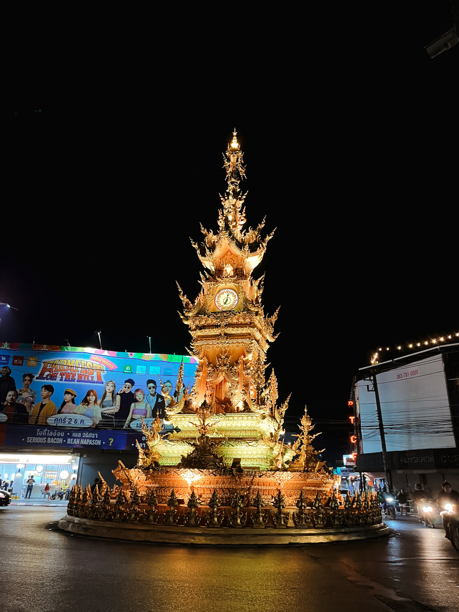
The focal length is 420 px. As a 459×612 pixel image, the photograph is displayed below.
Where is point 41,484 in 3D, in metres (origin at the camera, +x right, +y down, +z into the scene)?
(-17.87, 16.97, 39.56)

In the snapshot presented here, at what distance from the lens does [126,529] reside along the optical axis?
10812 millimetres

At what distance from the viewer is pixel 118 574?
268 inches

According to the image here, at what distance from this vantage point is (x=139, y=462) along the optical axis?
1579cm

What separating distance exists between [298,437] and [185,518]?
747 cm

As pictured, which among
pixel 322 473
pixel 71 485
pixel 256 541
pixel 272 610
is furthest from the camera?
pixel 71 485

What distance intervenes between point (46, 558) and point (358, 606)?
19.0 ft

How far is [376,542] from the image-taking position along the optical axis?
11586 millimetres

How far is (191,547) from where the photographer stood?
9.82m

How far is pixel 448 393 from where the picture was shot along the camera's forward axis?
33094 millimetres

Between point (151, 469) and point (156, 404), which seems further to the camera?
point (156, 404)

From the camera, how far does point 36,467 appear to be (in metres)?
39.6

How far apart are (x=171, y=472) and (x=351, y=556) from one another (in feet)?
21.7

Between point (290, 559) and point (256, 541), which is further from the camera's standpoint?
point (256, 541)

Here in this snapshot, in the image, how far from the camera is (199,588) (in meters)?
6.04

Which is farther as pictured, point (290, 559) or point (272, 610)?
point (290, 559)

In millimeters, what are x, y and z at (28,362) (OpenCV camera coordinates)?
(-20870, 5806, 43156)

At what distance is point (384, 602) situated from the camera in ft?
18.2

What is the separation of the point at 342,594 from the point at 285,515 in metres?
5.37

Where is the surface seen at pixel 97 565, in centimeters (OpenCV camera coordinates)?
(-235, 465, 745)

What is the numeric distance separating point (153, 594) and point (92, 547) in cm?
449

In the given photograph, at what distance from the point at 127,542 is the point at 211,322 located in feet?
31.8

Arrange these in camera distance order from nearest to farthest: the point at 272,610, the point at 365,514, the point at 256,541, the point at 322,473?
1. the point at 272,610
2. the point at 256,541
3. the point at 365,514
4. the point at 322,473
